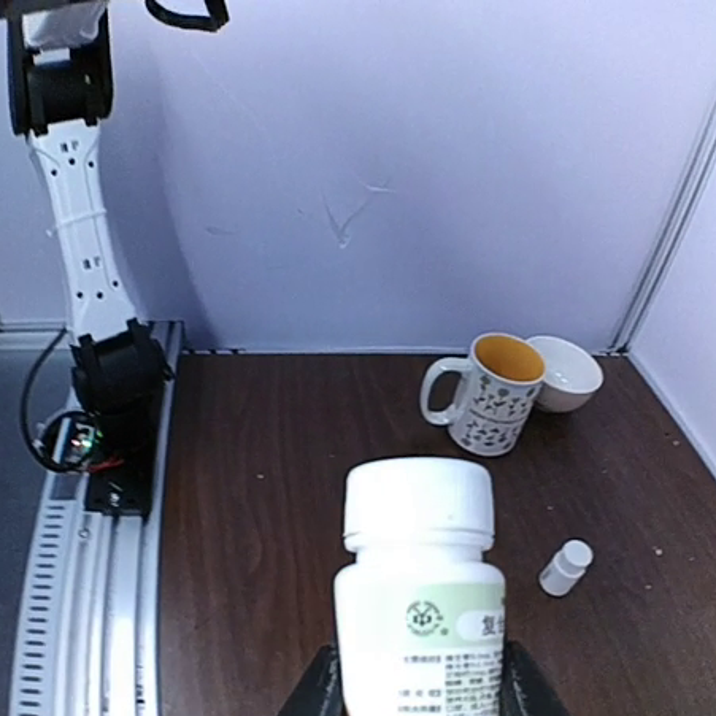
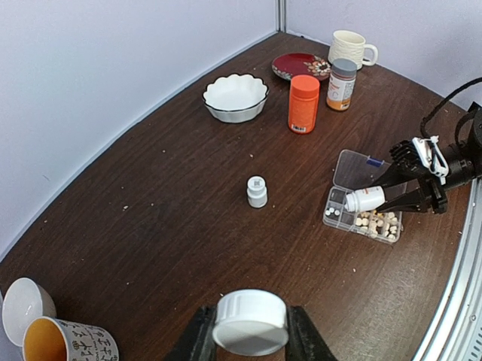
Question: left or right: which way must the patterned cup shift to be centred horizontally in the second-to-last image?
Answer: Left

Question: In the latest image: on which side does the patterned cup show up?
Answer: Left

